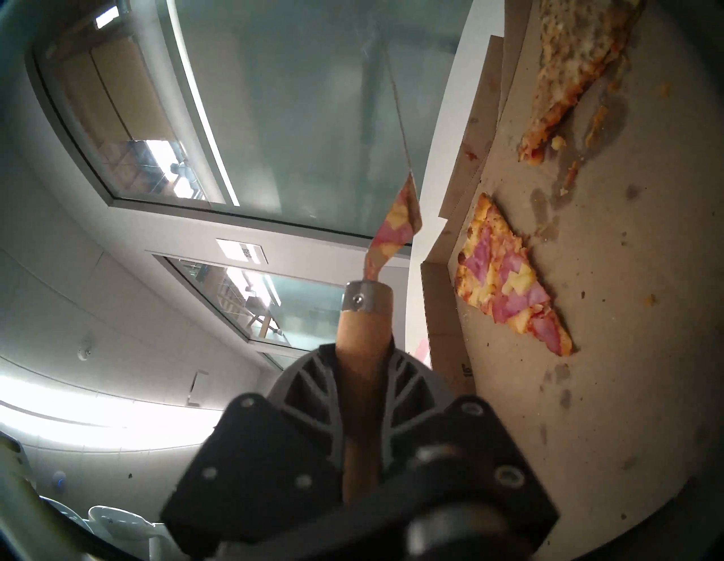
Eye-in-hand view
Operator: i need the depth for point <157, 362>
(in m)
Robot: ~2.85 m
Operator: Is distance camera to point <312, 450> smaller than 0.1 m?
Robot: yes
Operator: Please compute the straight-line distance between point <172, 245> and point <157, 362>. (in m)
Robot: ~1.90 m
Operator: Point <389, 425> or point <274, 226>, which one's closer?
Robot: point <389, 425>
